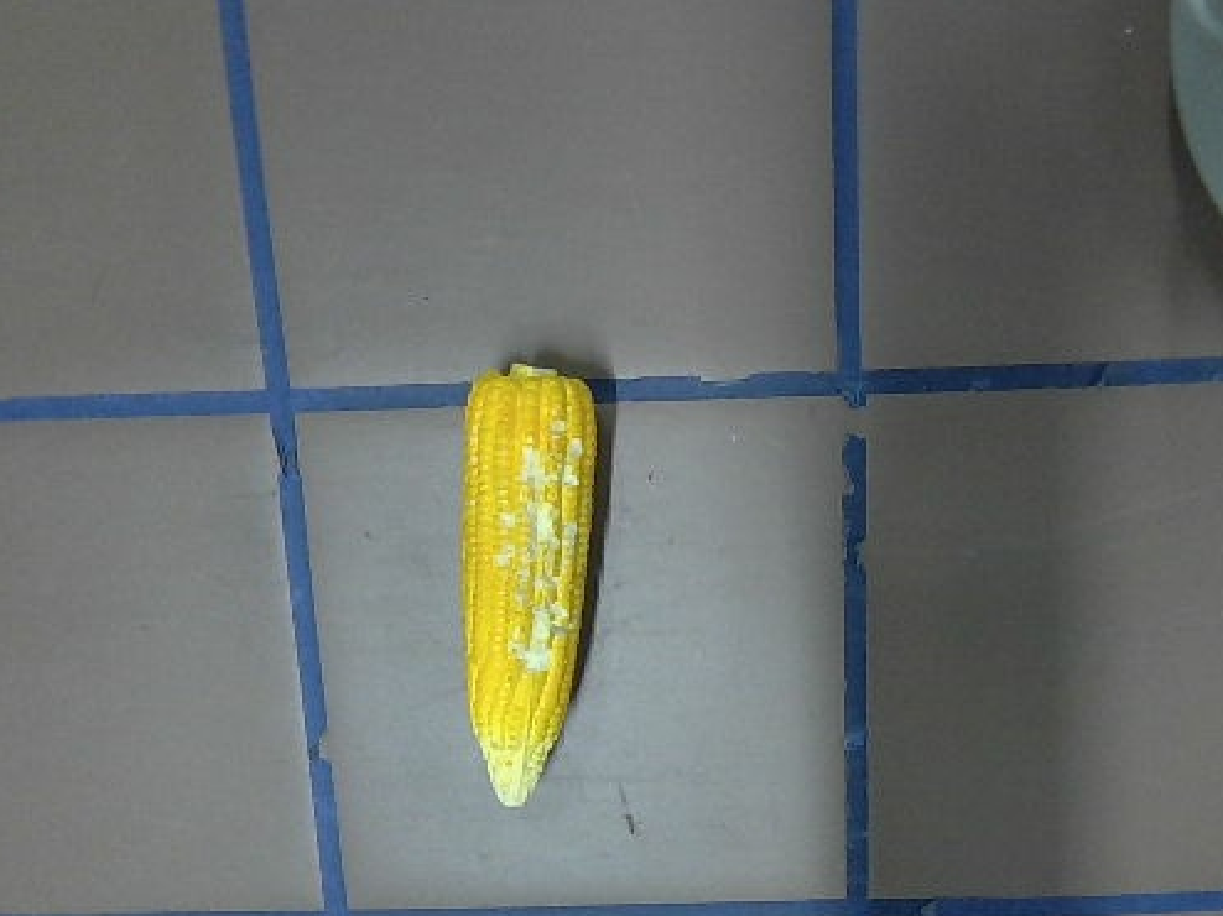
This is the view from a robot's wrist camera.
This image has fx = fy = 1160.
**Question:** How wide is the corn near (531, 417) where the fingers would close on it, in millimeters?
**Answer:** 45

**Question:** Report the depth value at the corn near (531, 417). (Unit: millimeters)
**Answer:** 431

